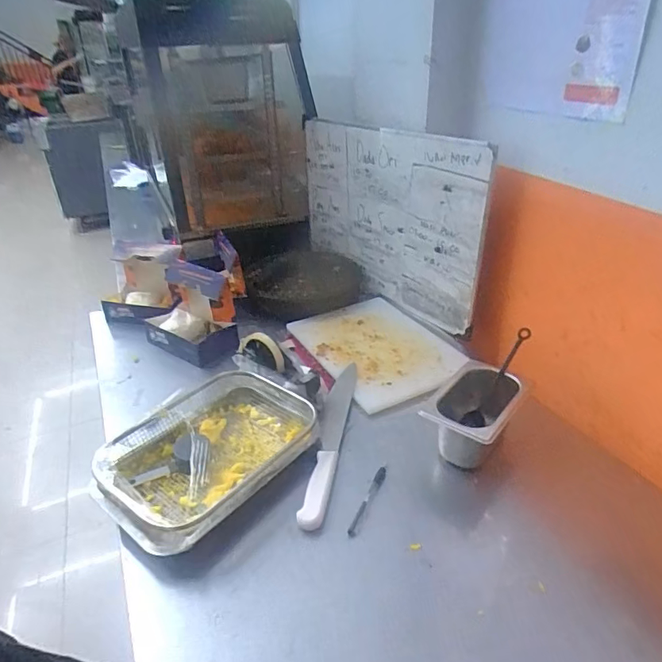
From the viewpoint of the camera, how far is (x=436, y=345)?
0.989m

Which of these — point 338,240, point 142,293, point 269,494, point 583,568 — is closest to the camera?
point 583,568

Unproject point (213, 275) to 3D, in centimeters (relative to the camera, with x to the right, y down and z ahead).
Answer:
(-24.2, -11.3, 99.8)

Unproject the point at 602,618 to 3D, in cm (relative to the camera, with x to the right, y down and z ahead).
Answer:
(30.1, 31.9, 54.0)

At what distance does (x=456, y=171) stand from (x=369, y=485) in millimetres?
600

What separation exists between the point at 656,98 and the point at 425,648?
719 mm

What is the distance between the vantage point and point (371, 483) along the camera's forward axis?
702 millimetres

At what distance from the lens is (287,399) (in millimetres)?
796

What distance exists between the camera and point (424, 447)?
2.506 feet

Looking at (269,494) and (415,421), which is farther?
(415,421)

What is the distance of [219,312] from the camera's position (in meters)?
1.002

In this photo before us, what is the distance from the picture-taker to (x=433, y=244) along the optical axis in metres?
1.021

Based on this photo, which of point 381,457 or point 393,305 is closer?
point 381,457

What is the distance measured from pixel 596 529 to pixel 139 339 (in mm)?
887

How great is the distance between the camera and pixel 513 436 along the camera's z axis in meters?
0.736

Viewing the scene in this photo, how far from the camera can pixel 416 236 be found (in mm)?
1061

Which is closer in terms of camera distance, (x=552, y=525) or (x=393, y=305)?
(x=552, y=525)

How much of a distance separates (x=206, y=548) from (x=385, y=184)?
0.816 m

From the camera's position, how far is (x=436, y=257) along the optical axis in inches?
40.55

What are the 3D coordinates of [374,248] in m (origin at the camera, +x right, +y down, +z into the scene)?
(0.106, -0.203, 1.195)

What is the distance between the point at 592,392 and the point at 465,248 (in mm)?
348

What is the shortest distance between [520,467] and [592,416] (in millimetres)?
244

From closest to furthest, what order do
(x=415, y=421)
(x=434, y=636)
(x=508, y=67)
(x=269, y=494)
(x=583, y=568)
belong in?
(x=434, y=636)
(x=583, y=568)
(x=269, y=494)
(x=415, y=421)
(x=508, y=67)
